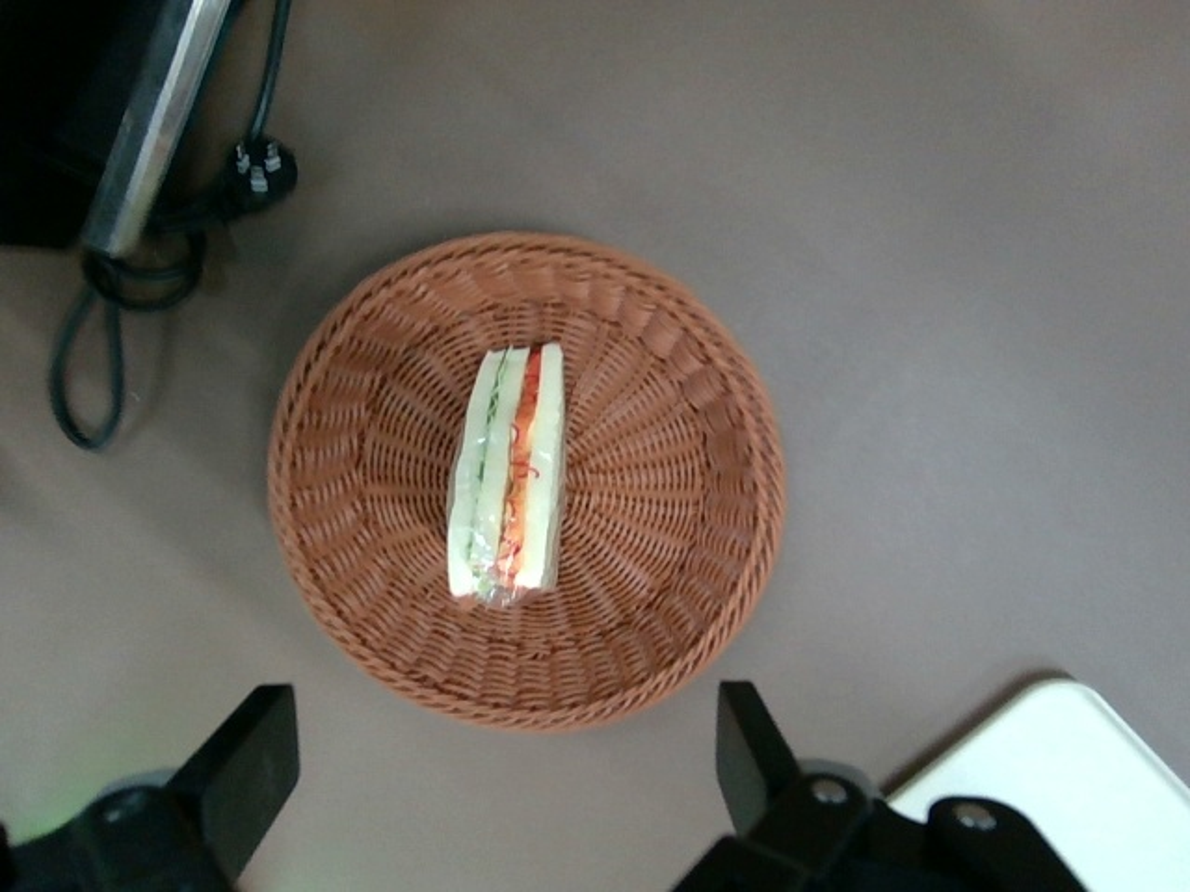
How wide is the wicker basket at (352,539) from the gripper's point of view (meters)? It's about 0.290m across.
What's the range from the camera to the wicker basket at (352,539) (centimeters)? 45.5cm, roughly.
